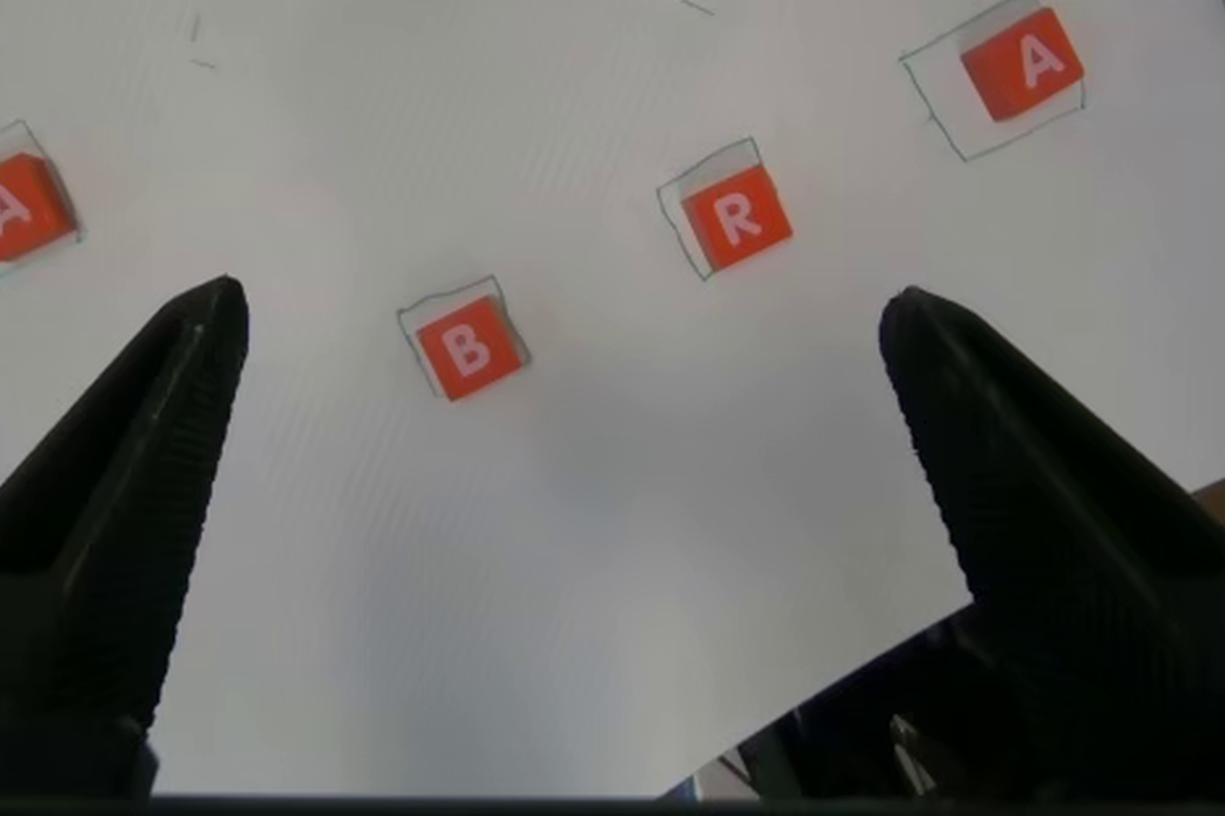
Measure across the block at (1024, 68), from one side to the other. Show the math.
Physical size ~ 3.0 cm
Edge pixels: (1003, 29), (1042, 100)
Apparent size = sqrt((1042 - 1003)**2 + (100 - 29)**2) = 81 px
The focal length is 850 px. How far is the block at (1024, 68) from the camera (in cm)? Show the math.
Distance = focal length * physical size / apparent size = 850 * 3.0 / 81 = 31.5 cm
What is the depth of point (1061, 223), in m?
0.33
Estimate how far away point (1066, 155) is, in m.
0.32
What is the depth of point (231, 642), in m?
0.33
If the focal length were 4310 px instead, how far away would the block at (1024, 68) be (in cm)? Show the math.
Distance = focal length * physical size / apparent size = 4310 * 3.0 / 81 = 159.6 cm
